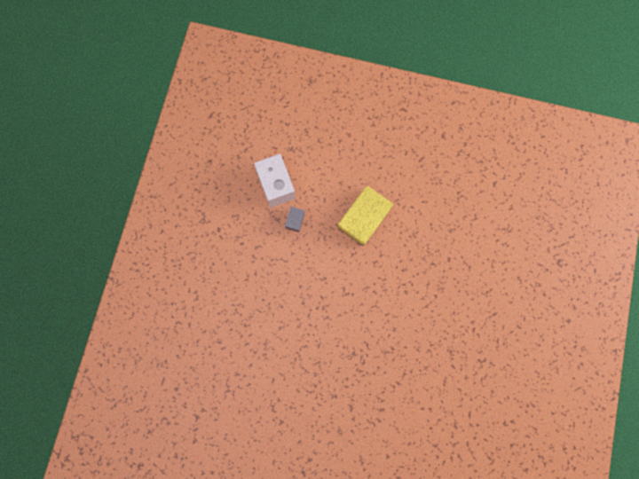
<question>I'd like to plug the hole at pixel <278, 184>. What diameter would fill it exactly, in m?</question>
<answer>0.021 m</answer>
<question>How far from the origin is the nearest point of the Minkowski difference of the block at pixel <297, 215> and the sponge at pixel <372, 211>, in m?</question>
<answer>0.067 m</answer>
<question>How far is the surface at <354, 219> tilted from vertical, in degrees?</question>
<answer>90 deg</answer>
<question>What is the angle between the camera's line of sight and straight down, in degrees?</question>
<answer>11 deg</answer>
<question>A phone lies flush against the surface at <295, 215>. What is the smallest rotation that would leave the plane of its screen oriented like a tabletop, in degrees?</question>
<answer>0 deg</answer>
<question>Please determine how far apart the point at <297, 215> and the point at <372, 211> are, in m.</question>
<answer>0.139 m</answer>
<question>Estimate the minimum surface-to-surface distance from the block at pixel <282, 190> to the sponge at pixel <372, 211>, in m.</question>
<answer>0.098 m</answer>
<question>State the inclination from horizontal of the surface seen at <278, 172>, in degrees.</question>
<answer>0 deg</answer>
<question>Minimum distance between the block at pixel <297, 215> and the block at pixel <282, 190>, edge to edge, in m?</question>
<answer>0.017 m</answer>
